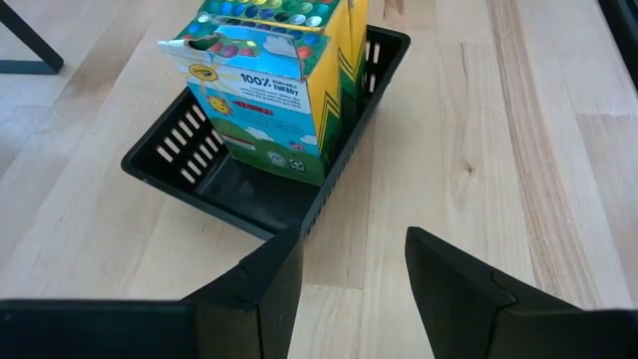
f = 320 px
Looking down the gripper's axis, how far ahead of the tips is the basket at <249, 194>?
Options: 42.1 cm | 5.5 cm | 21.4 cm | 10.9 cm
10.9 cm
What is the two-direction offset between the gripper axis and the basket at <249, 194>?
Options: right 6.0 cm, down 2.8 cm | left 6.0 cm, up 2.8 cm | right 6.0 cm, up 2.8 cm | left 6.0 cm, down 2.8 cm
left 6.0 cm, down 2.8 cm
